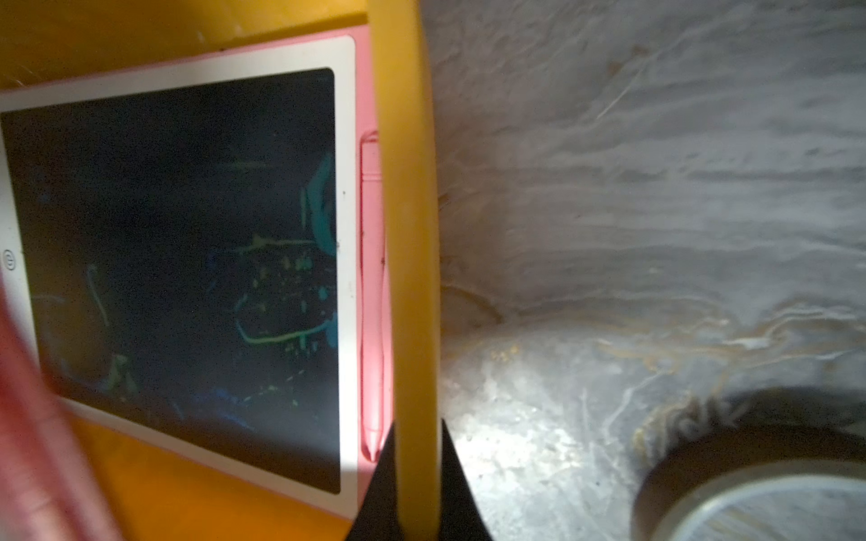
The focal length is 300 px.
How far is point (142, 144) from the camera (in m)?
0.146
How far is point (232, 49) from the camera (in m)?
0.124
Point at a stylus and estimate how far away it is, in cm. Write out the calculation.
Pixel: (371, 177)
Opposite edges: (372, 134), (373, 461)
Apparent size = √((373 - 372)² + (461 - 134)²) = 327 px
Actual size ≈ 12.5 cm
Distance = focal length · actual size / apparent size = 300 · 12.5 / 327 = 11.5 cm
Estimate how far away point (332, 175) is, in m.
0.118
